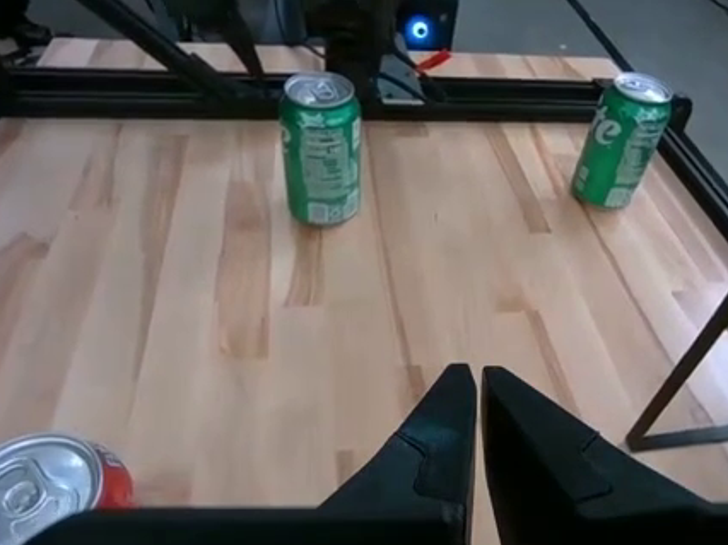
the green Sprite can at pixel (634, 105)_width (millimetres) ... 61
object length the green Sprite can at pixel (634, 105) (millimetres) ... 125
the orange can at pixel (50, 475) or the green Sprite can at pixel (634, 105) farther away ... green Sprite can
